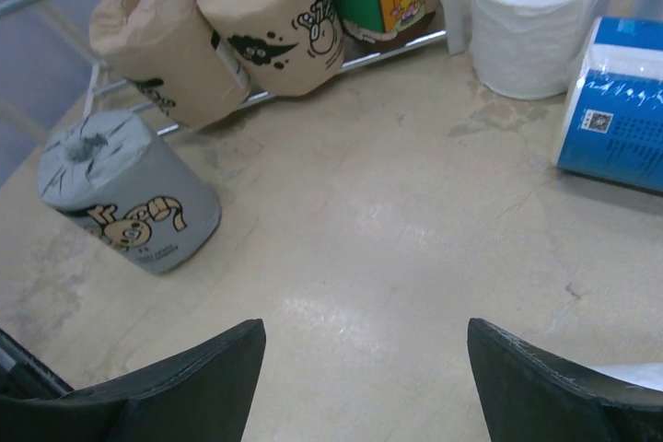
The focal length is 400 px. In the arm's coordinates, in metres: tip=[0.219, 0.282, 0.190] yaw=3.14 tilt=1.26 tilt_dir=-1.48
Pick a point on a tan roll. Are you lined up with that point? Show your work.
Tan roll: at (154, 39)
Going straight down, the gripper lands at: (429, 386)
Offset right in the picture ≈ -0.179 m
Offset up in the picture ≈ 0.253 m
Picture right, in the arm's axes = (cos(yaw), sin(yaw)) = (cos(3.14), sin(3.14)) = (-1.000, 0.002)
Picture up, in the arm's axes = (-sin(yaw), cos(yaw)) = (-0.002, -1.000)
Move = offset right × picture right + offset up × picture up = -0.179 × (-1.000, 0.002) + 0.253 × (-0.002, -1.000) = (0.178, -0.253) m
Target = tip + move = (0.219, 0.282) + (0.178, -0.253) = (0.397, 0.029) m
Distance to move = √(0.178² + (-0.253)²) = 0.309 m
Lined up (within 0.02 m)? 0.309 ≥ 0.02, so no
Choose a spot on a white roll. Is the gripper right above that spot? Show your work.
White roll: at (529, 31)
Going straight down, the gripper lands at: (429, 386)
Offset right in the picture ≈ 0.114 m
Offset up in the picture ≈ 0.244 m
Picture right, in the arm's axes = (cos(yaw), sin(yaw)) = (cos(3.14), sin(3.14)) = (-1.000, 0.002)
Picture up, in the arm's axes = (-sin(yaw), cos(yaw)) = (-0.002, -1.000)
Move = offset right × picture right + offset up × picture up = 0.114 × (-1.000, 0.002) + 0.244 × (-0.002, -1.000) = (-0.114, -0.244) m
Target = tip + move = (0.219, 0.282) + (-0.114, -0.244) = (0.105, 0.038) m
Distance to move = √((-0.114)² + (-0.244)²) = 0.269 m
Lined up (within 0.02 m)? 0.269 ≥ 0.02, so no
